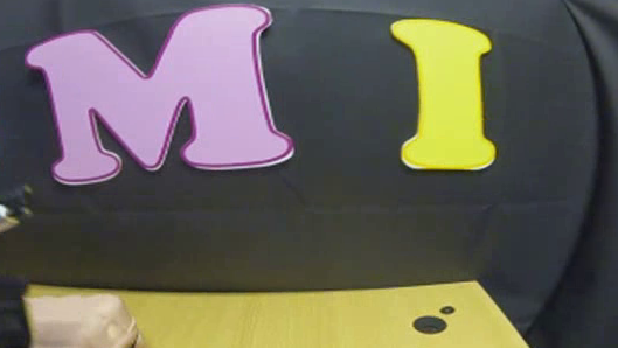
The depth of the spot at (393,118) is 0.53 metres.
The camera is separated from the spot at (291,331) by 0.52 metres.
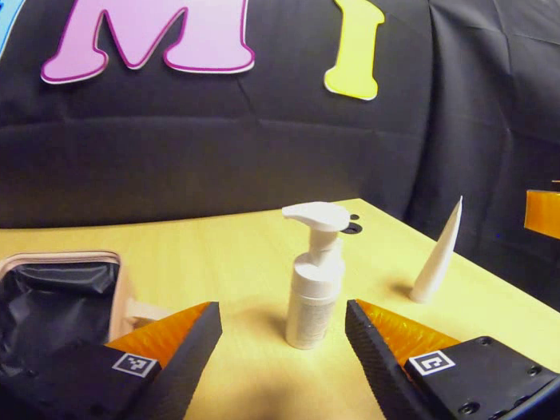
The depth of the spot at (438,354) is 0.07 metres.
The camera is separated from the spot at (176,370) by 0.07 metres.
